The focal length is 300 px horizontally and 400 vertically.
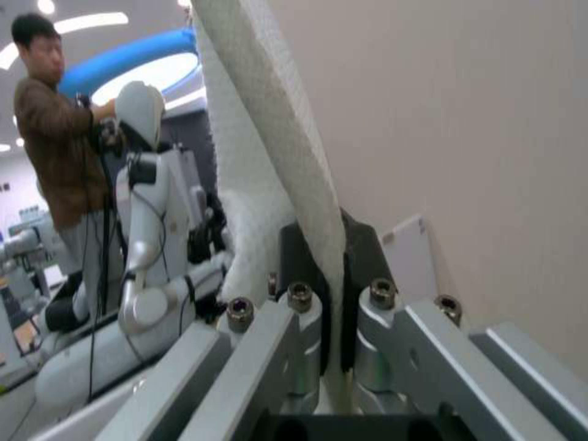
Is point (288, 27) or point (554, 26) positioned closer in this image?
point (554, 26)

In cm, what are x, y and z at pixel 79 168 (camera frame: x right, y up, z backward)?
(-103.4, 19.0, -142.0)

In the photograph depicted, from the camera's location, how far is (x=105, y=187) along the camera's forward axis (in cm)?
150.1

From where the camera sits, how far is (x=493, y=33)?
2.200ft

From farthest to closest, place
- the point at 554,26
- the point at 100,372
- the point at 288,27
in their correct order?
the point at 288,27 > the point at 100,372 > the point at 554,26

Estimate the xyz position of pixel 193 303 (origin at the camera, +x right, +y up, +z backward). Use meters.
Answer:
(-0.353, -0.212, -1.029)

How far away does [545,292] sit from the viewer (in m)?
0.705

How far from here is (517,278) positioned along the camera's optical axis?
750mm

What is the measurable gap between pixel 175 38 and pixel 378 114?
383.0 centimetres

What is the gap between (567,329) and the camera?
0.688m

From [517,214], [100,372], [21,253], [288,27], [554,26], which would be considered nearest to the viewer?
[554,26]

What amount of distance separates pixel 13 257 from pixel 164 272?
1569mm

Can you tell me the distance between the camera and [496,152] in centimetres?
72.3

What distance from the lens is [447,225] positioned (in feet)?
2.886

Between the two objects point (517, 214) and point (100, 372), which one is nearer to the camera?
point (517, 214)

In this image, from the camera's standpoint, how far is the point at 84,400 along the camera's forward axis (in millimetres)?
880

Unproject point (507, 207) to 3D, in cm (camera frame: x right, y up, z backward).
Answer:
(52.1, 2.6, -73.0)

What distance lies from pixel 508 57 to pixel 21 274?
2537mm

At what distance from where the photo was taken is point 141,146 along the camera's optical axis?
103.6 cm

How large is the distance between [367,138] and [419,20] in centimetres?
33.0

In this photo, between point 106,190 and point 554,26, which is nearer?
point 554,26

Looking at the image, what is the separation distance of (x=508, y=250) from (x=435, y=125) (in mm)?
309

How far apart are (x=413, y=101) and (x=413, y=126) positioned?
55mm
